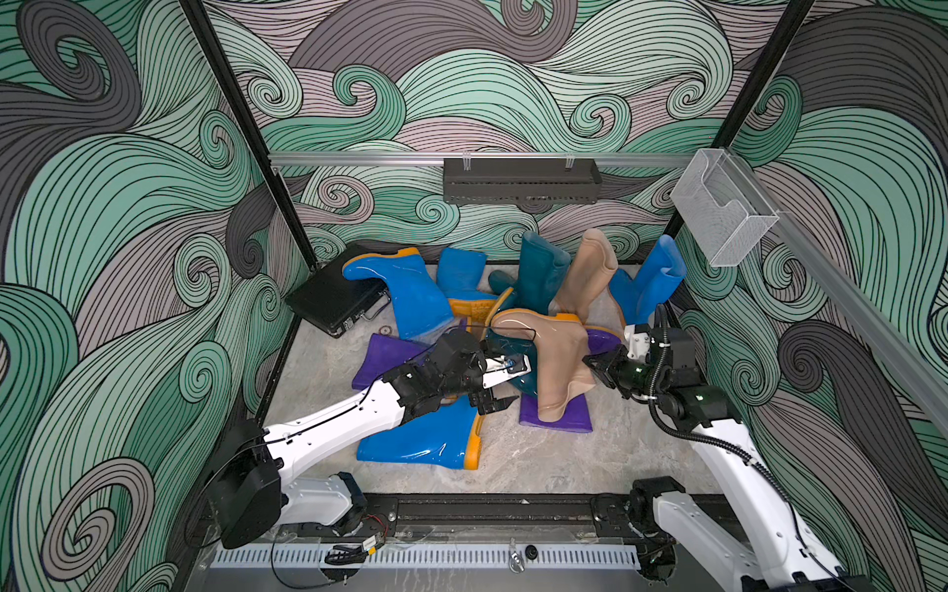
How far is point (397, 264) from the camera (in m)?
1.08
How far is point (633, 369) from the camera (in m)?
0.65
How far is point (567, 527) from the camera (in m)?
0.74
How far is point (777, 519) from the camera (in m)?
0.41
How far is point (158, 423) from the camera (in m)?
0.66
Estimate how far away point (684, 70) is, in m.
0.82
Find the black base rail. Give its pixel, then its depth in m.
(502, 513), 0.765 m
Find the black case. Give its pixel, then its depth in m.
(335, 302), 1.081 m
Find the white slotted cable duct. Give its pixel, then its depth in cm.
(286, 557), 70.9 cm
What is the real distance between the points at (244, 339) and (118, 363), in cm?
33.3
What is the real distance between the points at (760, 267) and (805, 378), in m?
0.26
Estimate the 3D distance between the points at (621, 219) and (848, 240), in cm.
56.5
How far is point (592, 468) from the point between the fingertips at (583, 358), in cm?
26.5
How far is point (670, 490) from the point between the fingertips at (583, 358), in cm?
27.4
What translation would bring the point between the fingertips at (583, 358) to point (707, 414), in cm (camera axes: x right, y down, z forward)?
8.9, 3.1, -26.5
